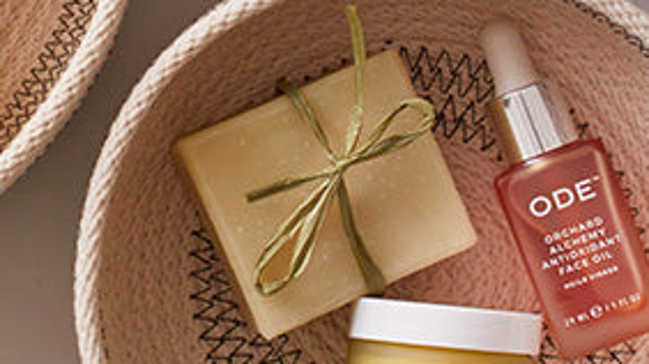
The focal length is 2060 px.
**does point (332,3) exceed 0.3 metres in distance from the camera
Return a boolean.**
true

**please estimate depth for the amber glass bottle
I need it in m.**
0.582 metres

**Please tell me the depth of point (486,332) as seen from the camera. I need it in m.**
0.572 metres

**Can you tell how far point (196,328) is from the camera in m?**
0.615 metres

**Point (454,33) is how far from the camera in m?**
0.618 metres

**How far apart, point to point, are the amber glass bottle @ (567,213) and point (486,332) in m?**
0.042 metres

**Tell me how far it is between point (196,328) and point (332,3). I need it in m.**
0.105 metres

